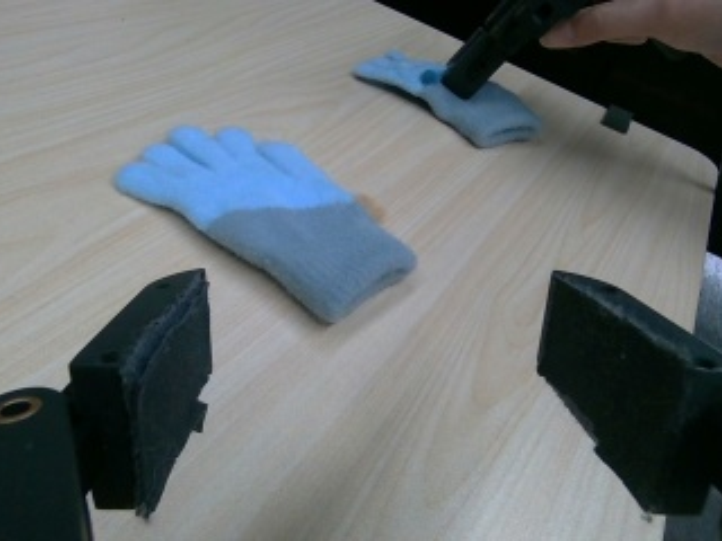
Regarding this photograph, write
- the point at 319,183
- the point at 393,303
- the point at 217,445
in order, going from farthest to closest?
the point at 319,183, the point at 393,303, the point at 217,445

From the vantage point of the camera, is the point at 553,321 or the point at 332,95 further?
the point at 332,95

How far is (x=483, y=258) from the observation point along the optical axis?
0.240 metres

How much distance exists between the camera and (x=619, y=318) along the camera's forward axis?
8.0cm

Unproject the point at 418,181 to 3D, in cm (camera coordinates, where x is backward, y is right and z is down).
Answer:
(-27.5, 3.2, -5.0)

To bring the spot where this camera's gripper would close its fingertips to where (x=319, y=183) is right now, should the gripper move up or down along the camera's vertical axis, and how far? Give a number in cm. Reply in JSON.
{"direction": "up", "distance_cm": 4.8}

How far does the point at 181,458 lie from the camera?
0.139m

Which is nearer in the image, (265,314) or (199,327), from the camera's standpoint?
(199,327)

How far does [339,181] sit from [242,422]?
0.144 metres

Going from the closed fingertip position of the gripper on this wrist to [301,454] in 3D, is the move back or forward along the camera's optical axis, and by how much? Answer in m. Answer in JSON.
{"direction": "forward", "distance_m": 0.036}

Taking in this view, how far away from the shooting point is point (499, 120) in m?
0.320

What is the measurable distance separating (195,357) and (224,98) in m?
0.236

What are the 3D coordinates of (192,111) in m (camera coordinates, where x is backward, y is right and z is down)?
(-0.268, -0.094, -0.089)

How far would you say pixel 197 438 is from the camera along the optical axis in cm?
14.4

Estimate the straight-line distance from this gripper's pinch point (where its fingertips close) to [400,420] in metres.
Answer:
0.070

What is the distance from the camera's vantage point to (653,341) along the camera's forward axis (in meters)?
0.073

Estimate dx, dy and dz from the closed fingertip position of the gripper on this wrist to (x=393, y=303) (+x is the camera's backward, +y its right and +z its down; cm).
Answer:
(-9.1, 0.9, 0.7)

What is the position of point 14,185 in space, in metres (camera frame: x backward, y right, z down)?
(-0.196, -0.146, -0.036)

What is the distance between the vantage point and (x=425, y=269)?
0.736ft

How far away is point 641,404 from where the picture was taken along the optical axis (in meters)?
0.075

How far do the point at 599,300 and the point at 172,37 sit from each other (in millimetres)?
338

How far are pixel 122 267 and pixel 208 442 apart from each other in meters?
0.079

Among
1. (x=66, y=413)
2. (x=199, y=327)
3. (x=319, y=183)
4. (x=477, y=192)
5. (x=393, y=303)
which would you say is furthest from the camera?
(x=477, y=192)

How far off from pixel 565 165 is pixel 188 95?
0.801ft

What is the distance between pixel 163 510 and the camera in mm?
128

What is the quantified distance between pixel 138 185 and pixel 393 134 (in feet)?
0.524

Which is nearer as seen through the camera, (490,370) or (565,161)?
(490,370)
